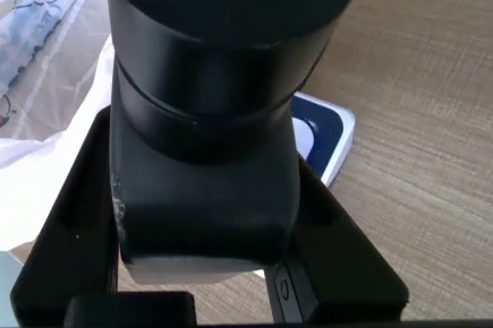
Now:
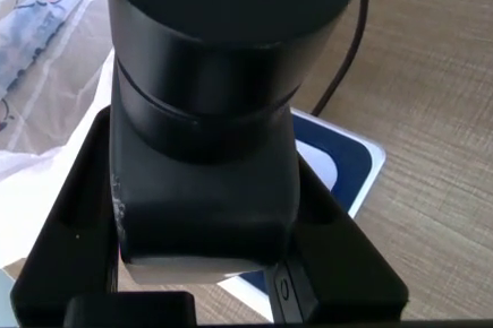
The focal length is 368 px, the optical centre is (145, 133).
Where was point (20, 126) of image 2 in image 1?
[22, 119]
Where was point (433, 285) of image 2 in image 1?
[407, 240]
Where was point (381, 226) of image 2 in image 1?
[359, 191]
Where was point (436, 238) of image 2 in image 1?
[408, 198]
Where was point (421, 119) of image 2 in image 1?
[391, 92]
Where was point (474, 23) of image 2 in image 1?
[435, 4]
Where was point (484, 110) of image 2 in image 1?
[446, 81]
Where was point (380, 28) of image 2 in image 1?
[352, 12]
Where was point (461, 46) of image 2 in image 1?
[425, 25]
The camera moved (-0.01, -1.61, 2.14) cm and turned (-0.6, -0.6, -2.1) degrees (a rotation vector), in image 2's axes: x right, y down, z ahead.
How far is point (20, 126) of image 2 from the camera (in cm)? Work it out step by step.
Match in image 1: (22, 119)
Lens distortion: small
With the camera's turn undone = (22, 119) rotated by (0.6, 0.6, 2.1) degrees = (27, 111)
Disparity in y = 111 − 126 = -15 px
Pixels from centre = 111 − 133 = -22 px
Depth = (focal length × move down − pixels from centre × move ahead) / disparity = (368 × (-1.61) − (-22) × 2.14) / (-15) = (-592.48 − (-47.08)) / (-15) = -545.4 / (-15) = 36.4 cm
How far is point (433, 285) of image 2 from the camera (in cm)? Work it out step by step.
Match in image 1: (407, 240)
Lens distortion: too large to triangulate
Depth by eye ≈ 21.1 cm
